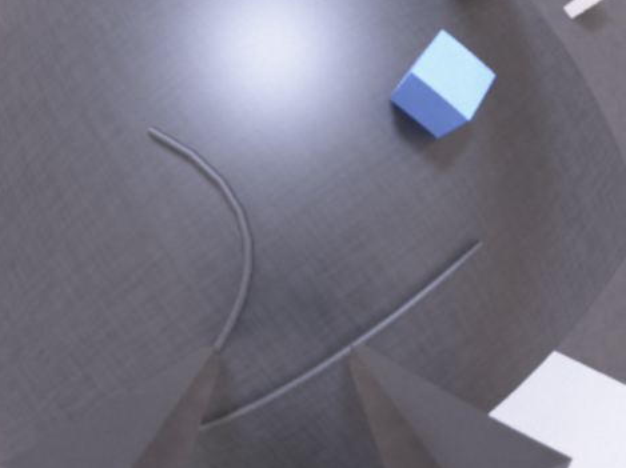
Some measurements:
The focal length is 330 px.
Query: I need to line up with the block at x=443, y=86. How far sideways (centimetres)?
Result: Should be 7.9 cm right.
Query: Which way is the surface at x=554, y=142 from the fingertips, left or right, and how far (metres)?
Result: My estimate is 0.197 m right.
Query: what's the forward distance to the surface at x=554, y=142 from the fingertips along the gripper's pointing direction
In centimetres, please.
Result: Roughly 2.9 cm.
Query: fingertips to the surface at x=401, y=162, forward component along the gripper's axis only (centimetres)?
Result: 2.9 cm along the approach axis.
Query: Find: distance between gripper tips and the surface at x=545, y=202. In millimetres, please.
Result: Roughly 202 mm.
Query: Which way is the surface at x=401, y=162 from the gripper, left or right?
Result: I'd say right.
